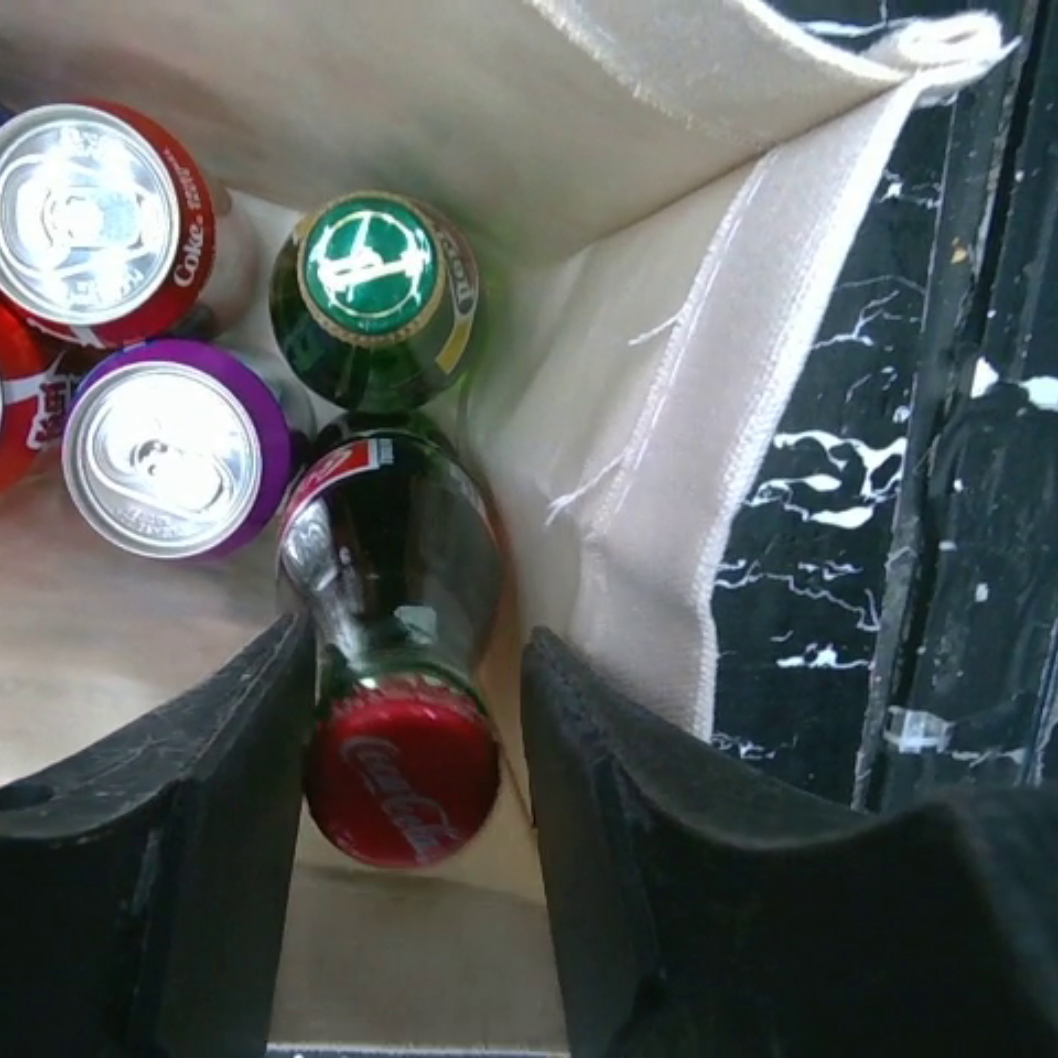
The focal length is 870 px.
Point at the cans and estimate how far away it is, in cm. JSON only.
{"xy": [173, 452], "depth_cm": 23.5}
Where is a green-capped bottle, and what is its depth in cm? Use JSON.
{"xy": [378, 276], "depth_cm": 16.0}
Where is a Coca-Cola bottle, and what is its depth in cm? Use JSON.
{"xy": [395, 552], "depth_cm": 16.0}
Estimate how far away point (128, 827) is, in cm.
6.5
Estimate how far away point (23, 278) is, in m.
0.223
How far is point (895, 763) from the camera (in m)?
0.397
